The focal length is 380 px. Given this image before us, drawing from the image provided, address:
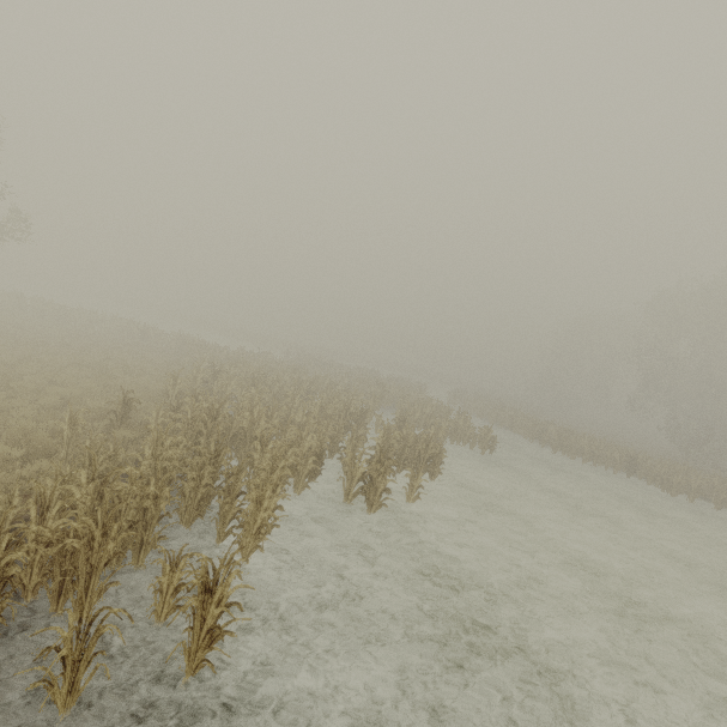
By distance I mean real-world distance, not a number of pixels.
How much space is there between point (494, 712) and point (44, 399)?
14.3 meters

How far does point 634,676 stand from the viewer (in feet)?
23.4

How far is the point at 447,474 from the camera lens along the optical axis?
1654 cm

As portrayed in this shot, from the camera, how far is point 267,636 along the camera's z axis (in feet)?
19.7

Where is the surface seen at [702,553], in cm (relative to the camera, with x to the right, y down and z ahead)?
(1303, 735, 1430)

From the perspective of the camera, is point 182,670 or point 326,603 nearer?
point 182,670

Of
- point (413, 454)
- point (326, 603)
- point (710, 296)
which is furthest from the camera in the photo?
point (710, 296)

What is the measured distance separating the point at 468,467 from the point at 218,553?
13.5m

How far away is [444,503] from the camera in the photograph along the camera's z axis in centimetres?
1329

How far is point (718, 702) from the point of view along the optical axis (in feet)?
22.7

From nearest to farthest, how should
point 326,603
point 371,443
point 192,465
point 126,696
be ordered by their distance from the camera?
point 126,696 → point 326,603 → point 192,465 → point 371,443

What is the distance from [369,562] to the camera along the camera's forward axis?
873cm

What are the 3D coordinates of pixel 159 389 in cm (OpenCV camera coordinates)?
(-897, 122, 1712)

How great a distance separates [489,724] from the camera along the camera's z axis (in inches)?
215

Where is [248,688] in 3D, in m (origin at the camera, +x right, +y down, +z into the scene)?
(-1.54, 4.38, 5.11)

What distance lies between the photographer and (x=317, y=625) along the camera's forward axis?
6.48 metres

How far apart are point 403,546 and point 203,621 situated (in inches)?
236

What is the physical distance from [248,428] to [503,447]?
1896 centimetres

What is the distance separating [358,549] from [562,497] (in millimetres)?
12329

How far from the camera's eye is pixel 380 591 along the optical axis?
7812 mm

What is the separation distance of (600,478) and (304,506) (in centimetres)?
2043

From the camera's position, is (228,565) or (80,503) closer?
(228,565)
